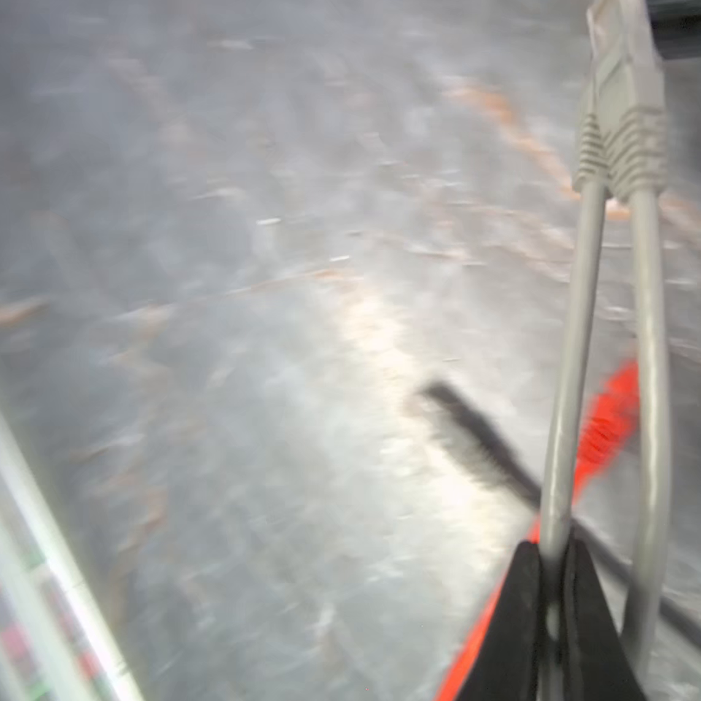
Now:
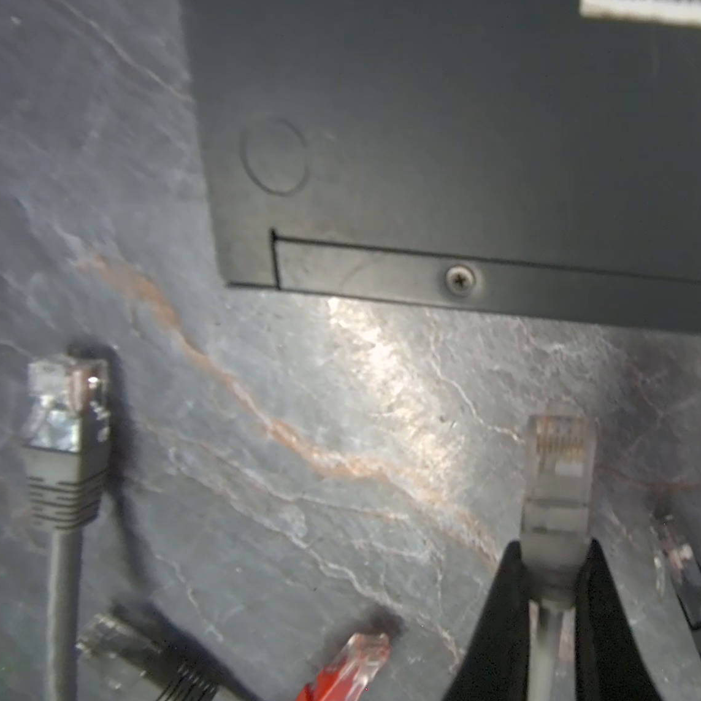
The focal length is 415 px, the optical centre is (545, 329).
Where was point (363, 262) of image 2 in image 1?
out of view
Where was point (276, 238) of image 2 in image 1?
out of view
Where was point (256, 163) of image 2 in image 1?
out of view
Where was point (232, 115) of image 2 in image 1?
out of view
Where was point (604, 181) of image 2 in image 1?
out of view
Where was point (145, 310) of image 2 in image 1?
[493, 115]
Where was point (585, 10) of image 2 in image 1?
out of view
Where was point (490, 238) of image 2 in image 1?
out of view
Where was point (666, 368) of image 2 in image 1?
out of view
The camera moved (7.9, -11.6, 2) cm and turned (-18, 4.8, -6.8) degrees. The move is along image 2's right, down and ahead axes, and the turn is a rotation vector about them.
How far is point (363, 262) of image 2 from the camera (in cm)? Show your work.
Same point in image 1: out of view, so can't triangulate
Estimated depth ≈ 6.9 cm
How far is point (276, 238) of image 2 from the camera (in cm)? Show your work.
Same point in image 1: out of view, so can't triangulate
Estimated depth ≈ 6.8 cm
